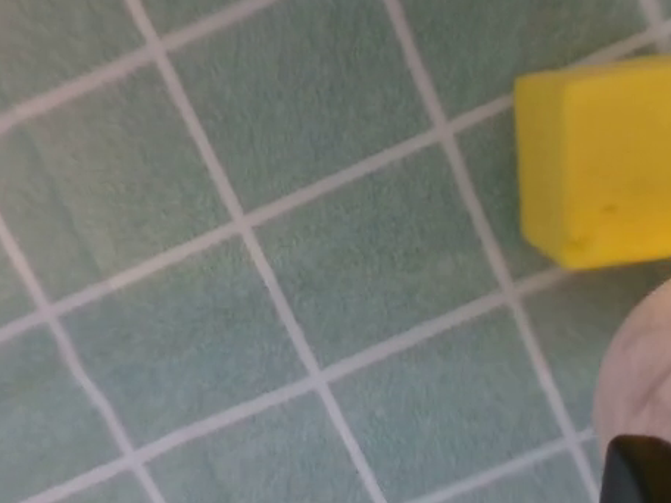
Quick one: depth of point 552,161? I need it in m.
roughly 0.177 meters
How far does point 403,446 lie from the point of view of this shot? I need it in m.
roughly 0.223 meters
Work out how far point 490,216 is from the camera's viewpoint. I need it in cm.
roughly 21.3 centimeters
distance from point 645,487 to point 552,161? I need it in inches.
roughly 3.6 inches
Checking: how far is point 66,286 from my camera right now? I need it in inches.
roughly 8.5 inches
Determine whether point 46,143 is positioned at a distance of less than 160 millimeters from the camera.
no
